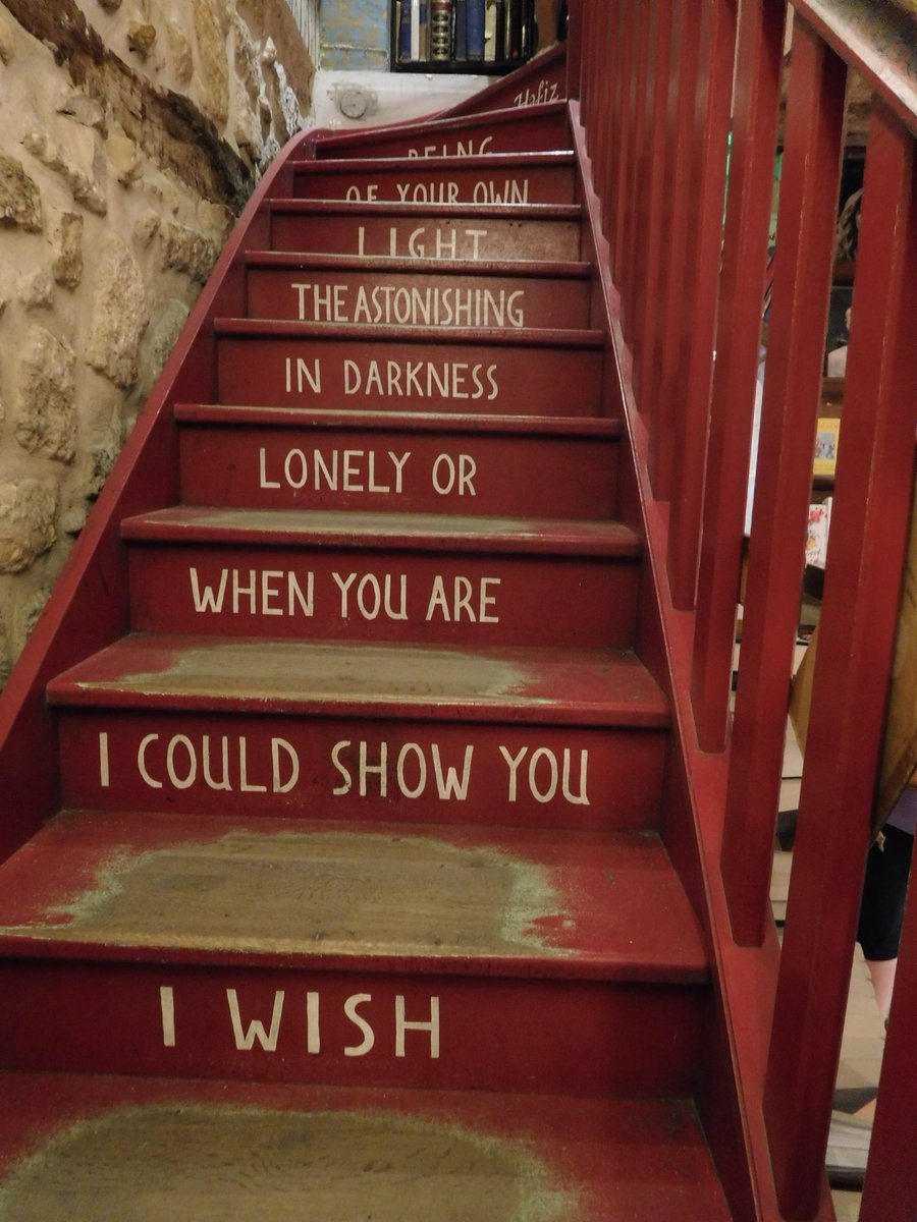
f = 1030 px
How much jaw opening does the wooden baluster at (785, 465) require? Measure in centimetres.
Approx. 4.1 cm.

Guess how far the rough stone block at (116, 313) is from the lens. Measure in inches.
Approx. 59.4 in.

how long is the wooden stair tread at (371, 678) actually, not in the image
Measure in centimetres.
Approx. 75.2 cm.

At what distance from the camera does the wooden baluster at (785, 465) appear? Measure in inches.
Approx. 37.1 in.

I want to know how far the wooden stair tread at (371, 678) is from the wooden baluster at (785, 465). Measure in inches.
Approx. 22.7 in.

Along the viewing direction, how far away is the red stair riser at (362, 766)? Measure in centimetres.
Approx. 126.1 cm.

